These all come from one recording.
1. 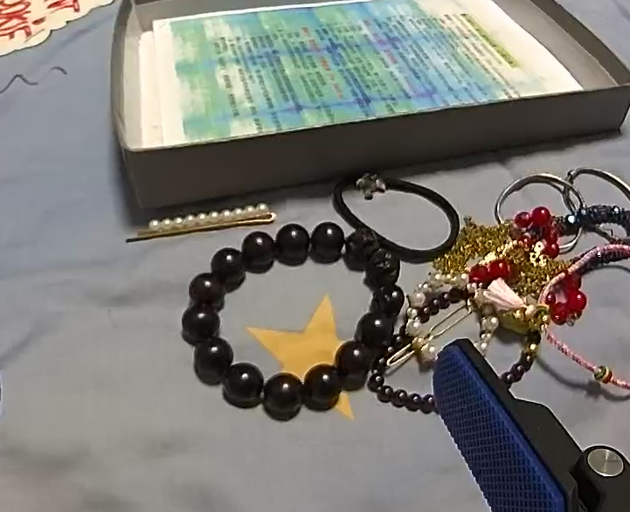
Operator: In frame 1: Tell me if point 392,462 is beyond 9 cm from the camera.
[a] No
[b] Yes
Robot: b
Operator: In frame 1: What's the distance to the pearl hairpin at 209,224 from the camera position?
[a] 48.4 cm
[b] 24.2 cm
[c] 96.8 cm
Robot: b
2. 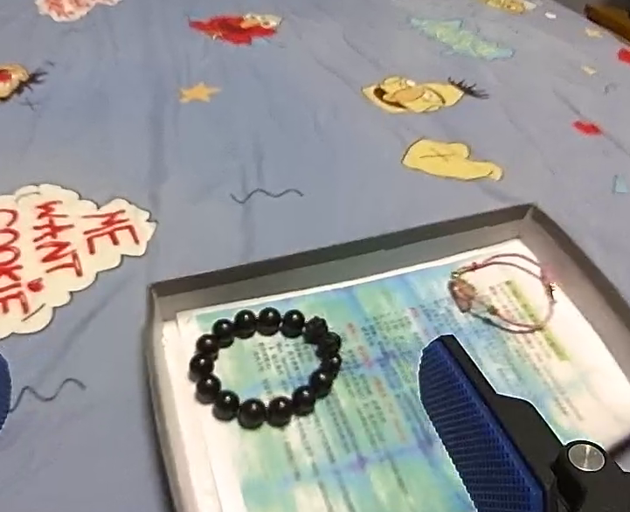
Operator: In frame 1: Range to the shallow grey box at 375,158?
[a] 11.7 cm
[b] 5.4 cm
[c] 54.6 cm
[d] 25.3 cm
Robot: d
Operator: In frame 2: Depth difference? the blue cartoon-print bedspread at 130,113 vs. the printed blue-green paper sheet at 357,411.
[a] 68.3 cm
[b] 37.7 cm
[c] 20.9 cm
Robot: c
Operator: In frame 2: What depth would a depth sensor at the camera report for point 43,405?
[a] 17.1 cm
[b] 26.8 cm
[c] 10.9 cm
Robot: b
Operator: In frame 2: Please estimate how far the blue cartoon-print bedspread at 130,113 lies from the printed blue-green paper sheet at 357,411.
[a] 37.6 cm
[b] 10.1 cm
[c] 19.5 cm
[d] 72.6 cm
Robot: a
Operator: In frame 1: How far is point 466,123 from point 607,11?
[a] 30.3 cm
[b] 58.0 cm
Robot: a
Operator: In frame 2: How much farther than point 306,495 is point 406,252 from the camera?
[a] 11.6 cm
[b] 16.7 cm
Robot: a
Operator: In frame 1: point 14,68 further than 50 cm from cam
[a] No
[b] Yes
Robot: a
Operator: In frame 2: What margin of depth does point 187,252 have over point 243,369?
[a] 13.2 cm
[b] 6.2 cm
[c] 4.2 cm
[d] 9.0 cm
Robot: b
